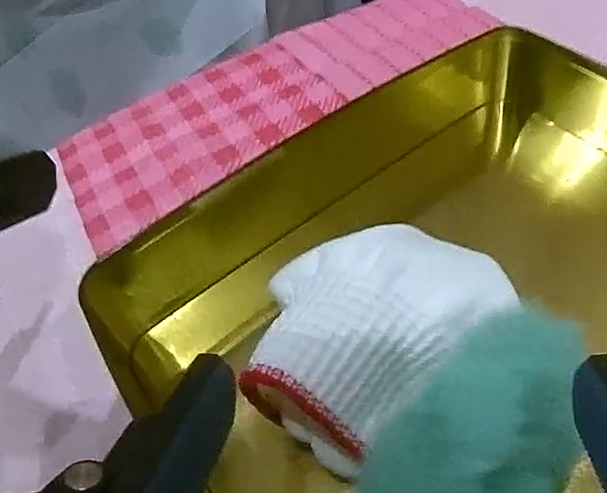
Can you tell how far the spot at pixel x=421, y=173 is from the camera? Report lengths in millimeters. A rough figure will do.

257

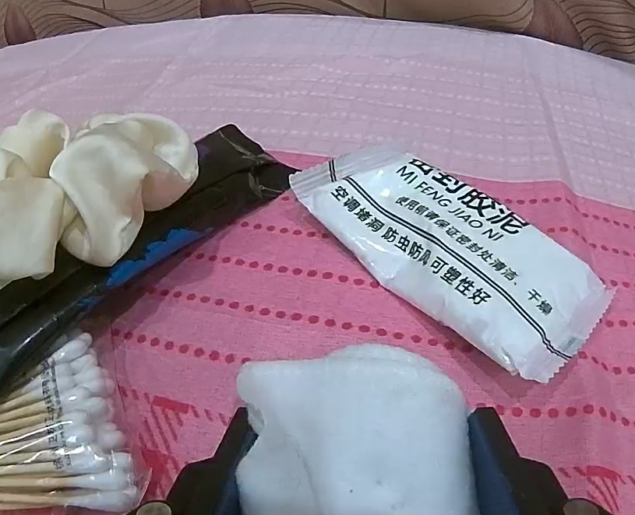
Can you tell how far the spot at pixel x=26, y=391 is from the camera? Report lengths in millimeters. A rough figure will do.

118

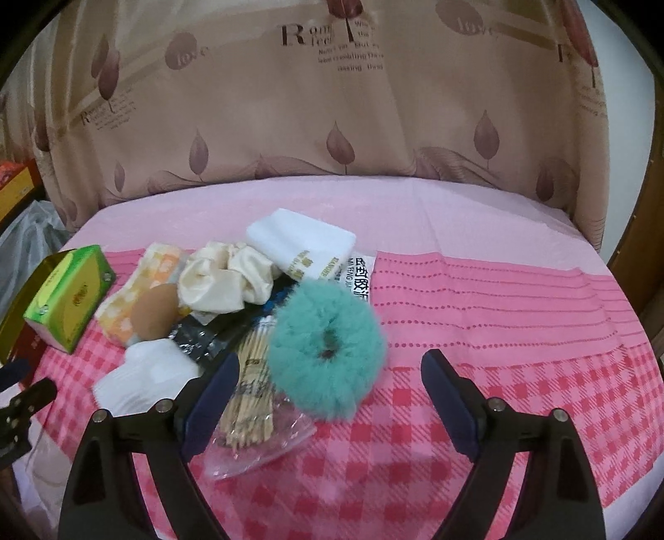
Can you tell how far the spot at pixel x=123, y=328 is from the camera? Report lengths in millimeters. A rough figure will do.

169

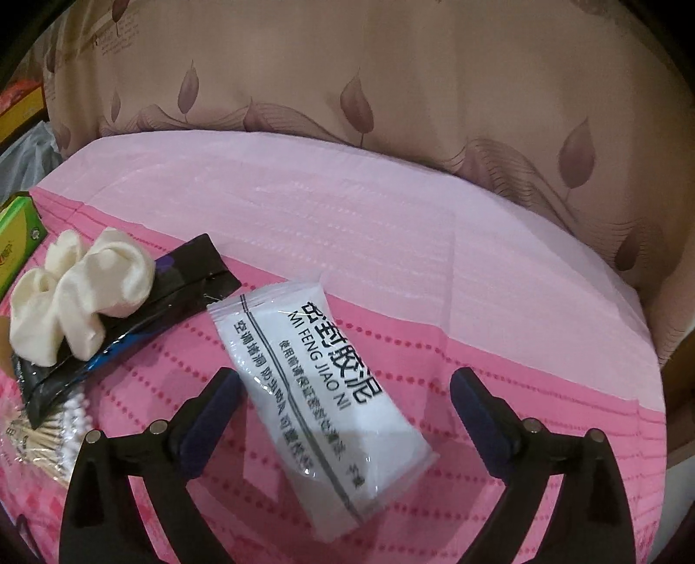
Can you tell how far the spot at pixel x=387, y=376 is from the camera? Report lengths in millimeters. A rough figure will do.

127

